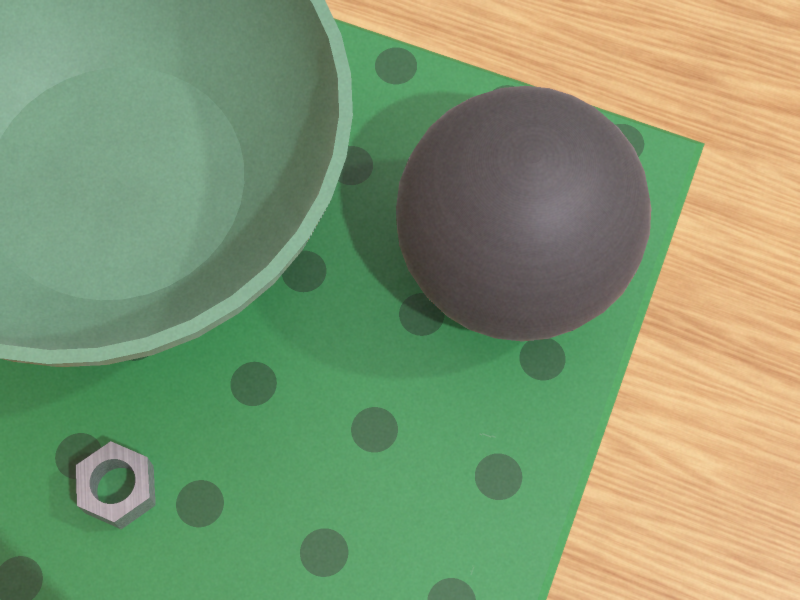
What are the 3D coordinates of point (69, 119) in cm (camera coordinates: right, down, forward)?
(-8.3, -4.5, 34.0)

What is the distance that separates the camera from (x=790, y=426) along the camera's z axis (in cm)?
102.5

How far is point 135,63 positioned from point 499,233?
0.12m

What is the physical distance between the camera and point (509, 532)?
307 mm

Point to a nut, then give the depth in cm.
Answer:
(102, 466), 30.7 cm

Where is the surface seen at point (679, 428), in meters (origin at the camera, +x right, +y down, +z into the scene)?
(0.211, 0.097, 1.025)

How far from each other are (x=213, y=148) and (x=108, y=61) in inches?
1.44

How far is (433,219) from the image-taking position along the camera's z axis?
0.934 feet

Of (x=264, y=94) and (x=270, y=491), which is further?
(x=264, y=94)

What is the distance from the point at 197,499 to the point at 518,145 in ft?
0.36

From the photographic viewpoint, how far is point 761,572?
98.7cm

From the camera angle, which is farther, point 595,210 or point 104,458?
point 104,458

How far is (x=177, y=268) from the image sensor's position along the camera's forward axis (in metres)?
0.33

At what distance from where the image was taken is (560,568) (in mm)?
988

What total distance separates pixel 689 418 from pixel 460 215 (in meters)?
0.78

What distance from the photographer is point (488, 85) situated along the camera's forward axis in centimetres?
34.8

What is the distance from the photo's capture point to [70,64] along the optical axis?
343mm

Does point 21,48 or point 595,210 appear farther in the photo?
point 21,48
